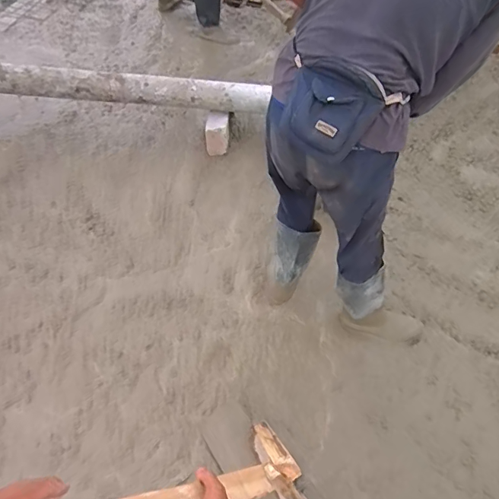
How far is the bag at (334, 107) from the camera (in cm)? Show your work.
Edges: (356, 73), (302, 147)
True size ≈ 19.9 cm
Apparent size = √((356 − 302)² + (147 − 73)²) = 92 px
Focal length ≈ 440 px
Depth = focal length × true size / apparent size = 440 × 19.9 / 92 = 95.2 cm
